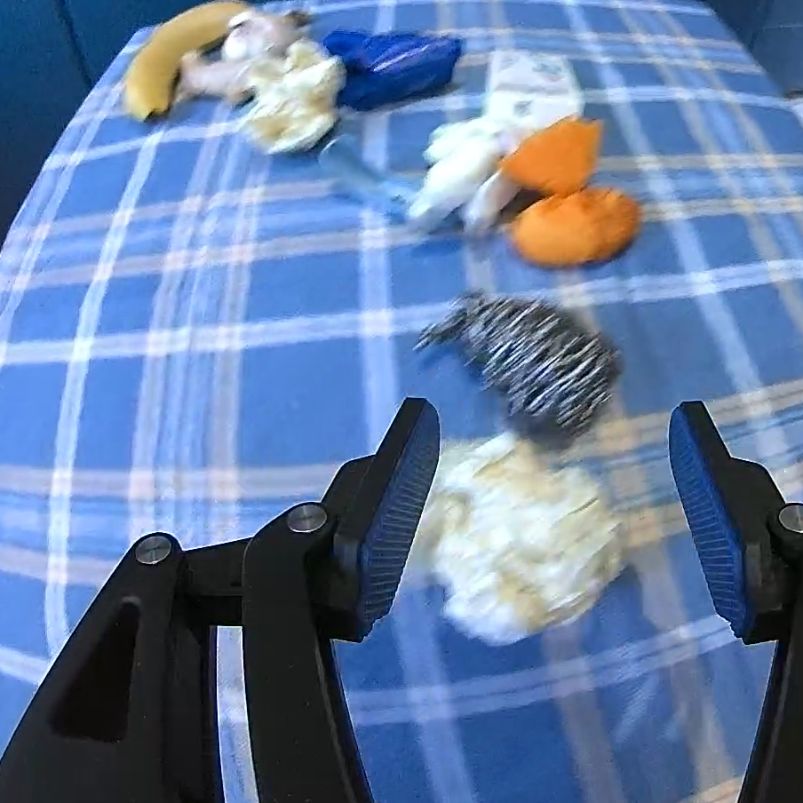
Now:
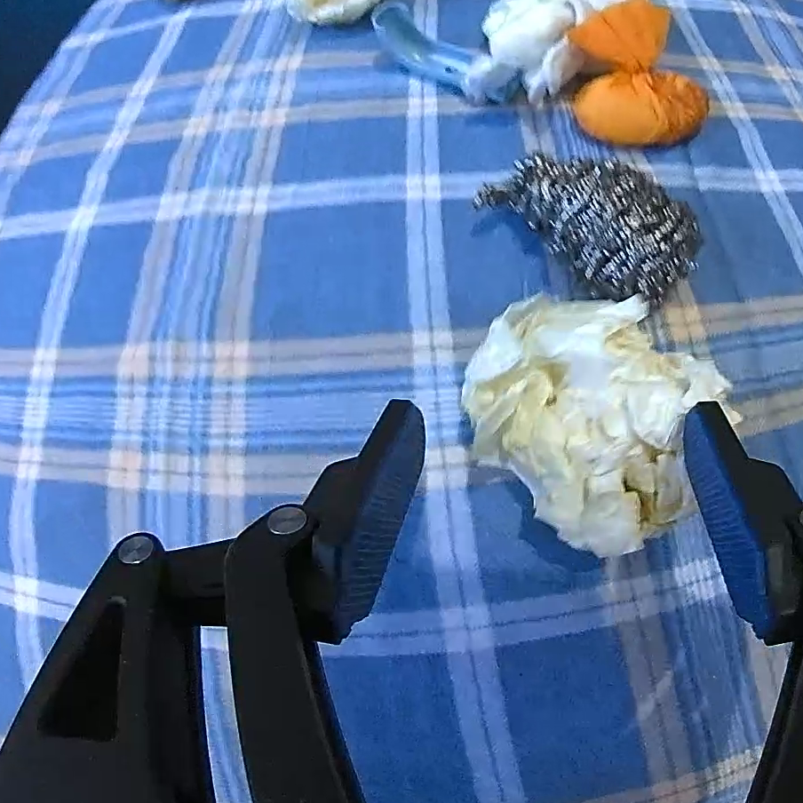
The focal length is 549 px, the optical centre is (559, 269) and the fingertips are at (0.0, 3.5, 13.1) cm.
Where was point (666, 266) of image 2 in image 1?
[586, 400]
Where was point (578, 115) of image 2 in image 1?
[516, 241]
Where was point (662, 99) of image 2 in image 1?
[592, 220]
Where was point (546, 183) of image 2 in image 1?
[479, 324]
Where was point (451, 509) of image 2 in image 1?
[414, 606]
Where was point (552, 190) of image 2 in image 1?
[484, 331]
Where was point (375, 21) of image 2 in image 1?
[324, 159]
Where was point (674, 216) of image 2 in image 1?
[593, 351]
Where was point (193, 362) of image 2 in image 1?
[191, 486]
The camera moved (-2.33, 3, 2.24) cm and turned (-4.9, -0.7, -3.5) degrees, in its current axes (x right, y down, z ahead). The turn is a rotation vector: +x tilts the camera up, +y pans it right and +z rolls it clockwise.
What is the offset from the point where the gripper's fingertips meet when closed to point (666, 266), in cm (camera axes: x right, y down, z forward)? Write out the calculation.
In image 1: (586, 400)
Lens distortion: small
Without the rotation = (586, 400) rotated by (4.9, 0.7, 3.5) degrees = (586, 353)
Shift in y = 353 - 266 = 87 px
Pixels from centre = 353 - 269 = 84 px
Depth = (focal length · move down - pixels from centre · move ahead) / shift = (549 · 3 - 84 · 2.24) / 87 = (1647 - 188.16) / 87 = 1458.84 / 87 = 16.8 cm
Right of the camera = (x - centre x) · depth / focal length = (666 - 559) · 16.8 / 549 = 3.3 cm
Down from the camera = (y - centre y) · depth / focal length = (266 - 269) · 16.8 / 549 = -0.1 cm
Offset = (right, down, depth) - fingertips = (3.3, -0.1, 16.8) - (0.0, 3.5, 13.1) = (3.3, -3.6, 3.7) cm
If I closed now, would that point be between the fingertips? no
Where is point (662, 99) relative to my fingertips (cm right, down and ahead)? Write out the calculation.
In image 1: (592, 220)
Lens distortion: too large to triangulate
Depth by eye ≈ 22.4 cm
Right of the camera ≈ 4.4 cm
Down from the camera ≈ -7.2 cm
Offset = (right, down, depth) - fingertips = (4.4, -7.2, 22.4) - (0.0, 3.5, 13.1) = (4.4, -10.7, 9.3) cm
If I closed now, would that point be between the fingertips? no
